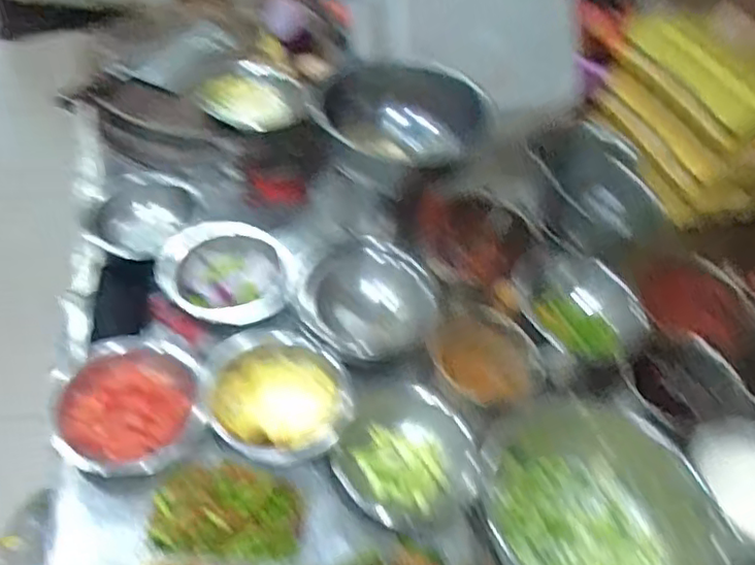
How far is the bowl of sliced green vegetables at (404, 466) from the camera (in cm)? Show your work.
Opposite edges: (404, 382), (405, 533)
Physical size ≈ 16.2 cm
Apparent size = √((405 − 404)² + (533 − 382)²) = 151 px
Focal length ≈ 640 px
Distance = focal length × physical size / apparent size = 640 × 16.2 / 151 = 68.7 cm
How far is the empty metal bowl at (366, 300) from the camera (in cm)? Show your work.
Opposite edges: (292, 299), (439, 299)
Physical size ≈ 18.5 cm
Apparent size = 439 − 292 = 147 px
Distance = focal length × physical size / apparent size = 640 × 18.5 / 147 = 80.5 cm
